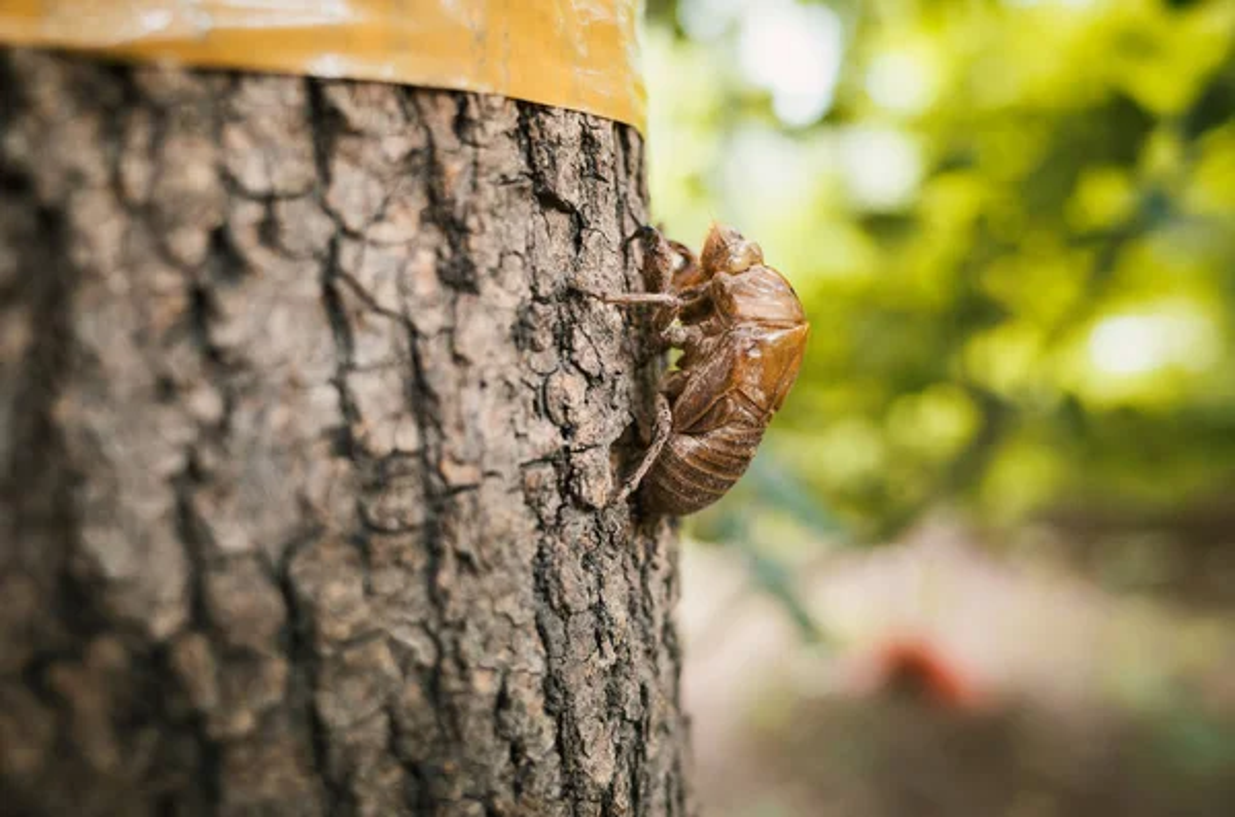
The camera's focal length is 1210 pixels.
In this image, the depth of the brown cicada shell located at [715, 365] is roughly 126 mm.
